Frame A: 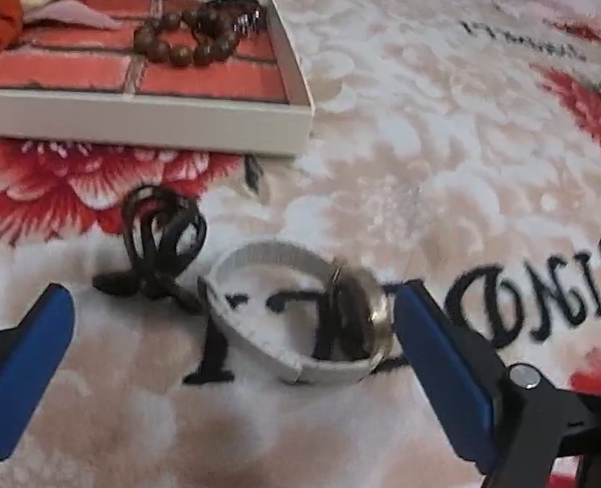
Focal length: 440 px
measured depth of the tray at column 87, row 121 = 231 millimeters.
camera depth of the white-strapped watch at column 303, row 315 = 199 millimeters.
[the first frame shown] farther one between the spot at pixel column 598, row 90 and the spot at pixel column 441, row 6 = The spot at pixel column 441, row 6.
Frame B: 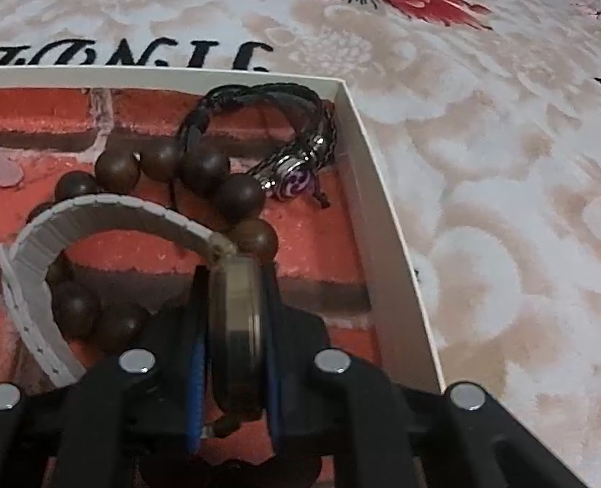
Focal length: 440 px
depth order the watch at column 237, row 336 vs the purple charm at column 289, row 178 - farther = The purple charm.
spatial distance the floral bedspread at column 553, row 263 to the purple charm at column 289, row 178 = 131 millimeters.
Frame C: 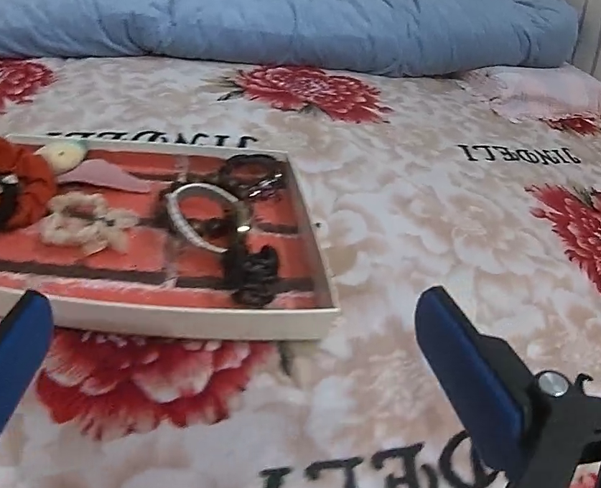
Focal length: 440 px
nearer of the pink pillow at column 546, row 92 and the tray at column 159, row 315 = The tray.
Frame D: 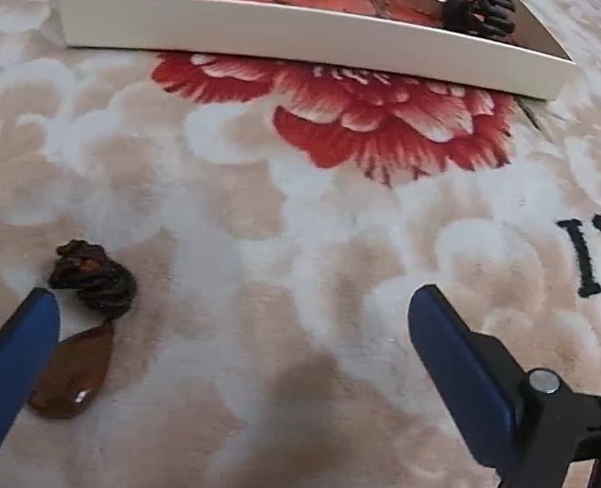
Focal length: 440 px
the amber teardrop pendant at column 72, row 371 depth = 126 millimeters.
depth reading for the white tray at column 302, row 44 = 224 millimeters.
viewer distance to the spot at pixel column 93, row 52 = 214 millimeters.
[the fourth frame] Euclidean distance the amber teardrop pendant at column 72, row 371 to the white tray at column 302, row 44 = 195 millimeters.
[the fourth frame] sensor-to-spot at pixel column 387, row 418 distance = 137 millimeters.
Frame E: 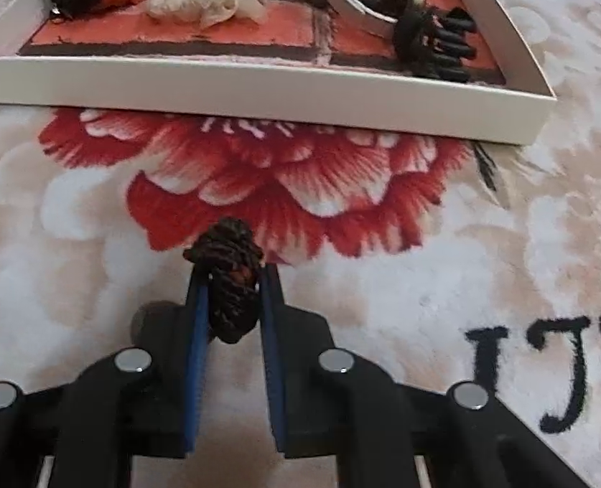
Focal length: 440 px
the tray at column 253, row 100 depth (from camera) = 202 millimeters.
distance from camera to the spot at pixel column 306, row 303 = 167 millimeters.
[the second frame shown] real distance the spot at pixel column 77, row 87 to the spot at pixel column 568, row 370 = 259 millimeters.
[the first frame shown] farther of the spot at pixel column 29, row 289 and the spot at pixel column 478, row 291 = The spot at pixel column 478, row 291.
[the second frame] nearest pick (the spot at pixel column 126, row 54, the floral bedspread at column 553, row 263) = The floral bedspread at column 553, row 263.
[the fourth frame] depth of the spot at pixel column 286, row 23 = 211 millimeters.
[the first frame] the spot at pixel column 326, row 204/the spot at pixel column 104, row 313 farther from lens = The spot at pixel column 326, row 204.
